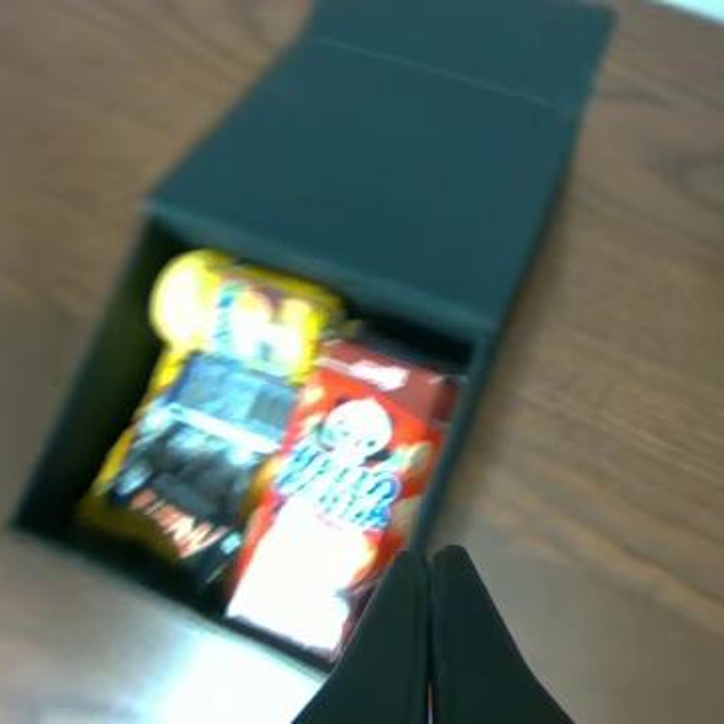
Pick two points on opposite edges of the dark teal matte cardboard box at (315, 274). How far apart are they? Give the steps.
Real span ≈ 20.0 cm
Opposite edges: (147, 203), (495, 350)
Apparent span = sqrt((495 - 147)^2 + (350 - 203)^2) = 378 px
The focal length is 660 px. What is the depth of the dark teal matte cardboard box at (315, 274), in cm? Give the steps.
Distance = focal length * real span / apparent span = 660 * 20.0 / 378 = 34.9 cm
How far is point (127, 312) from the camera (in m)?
0.362
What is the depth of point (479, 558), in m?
0.377
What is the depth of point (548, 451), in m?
0.382
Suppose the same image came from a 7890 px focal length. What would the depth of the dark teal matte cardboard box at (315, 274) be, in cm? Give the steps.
Distance = focal length * real span / apparent span = 7890 * 20.0 / 378 = 417.5 cm
